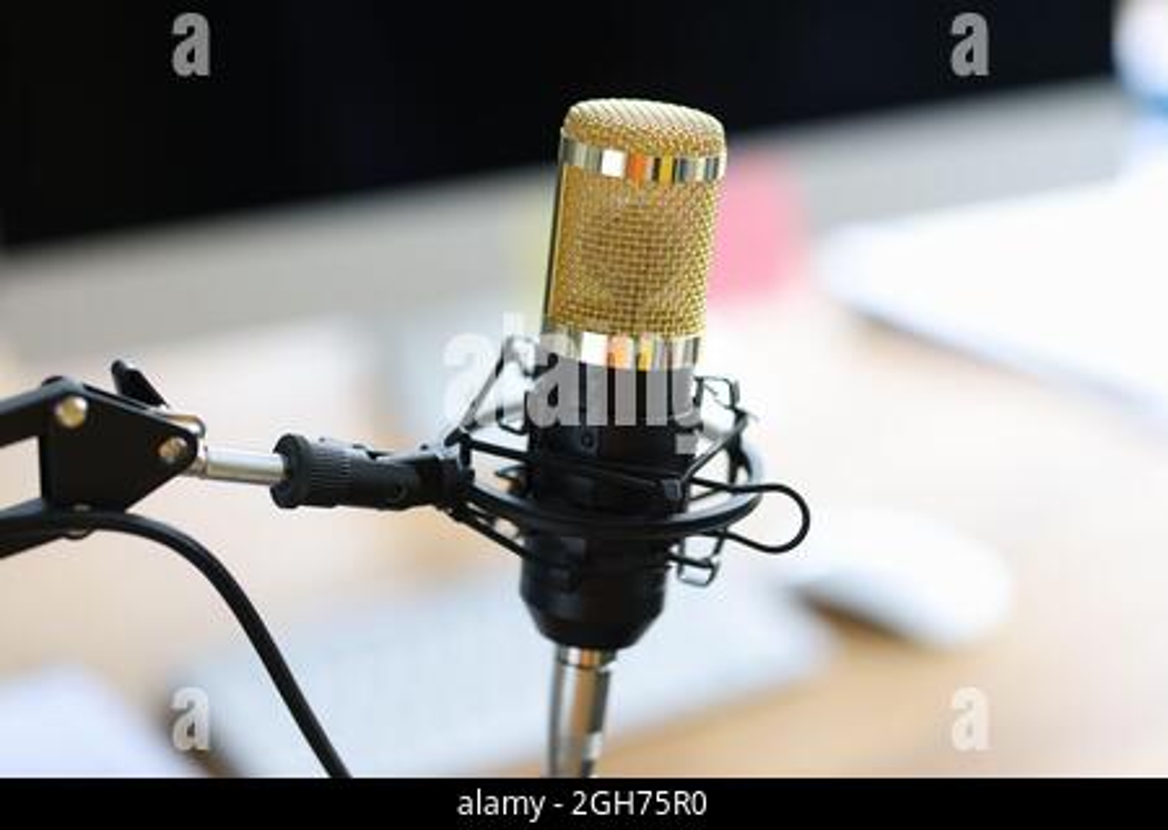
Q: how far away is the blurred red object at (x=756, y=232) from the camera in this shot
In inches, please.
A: 64.8
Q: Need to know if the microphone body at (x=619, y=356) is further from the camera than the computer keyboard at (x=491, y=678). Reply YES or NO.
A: NO
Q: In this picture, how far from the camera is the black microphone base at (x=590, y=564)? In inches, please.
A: 30.0
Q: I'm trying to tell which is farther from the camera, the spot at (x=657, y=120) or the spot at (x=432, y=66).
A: spot at (x=432, y=66)
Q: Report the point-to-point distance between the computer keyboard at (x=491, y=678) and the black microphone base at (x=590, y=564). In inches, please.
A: 17.5
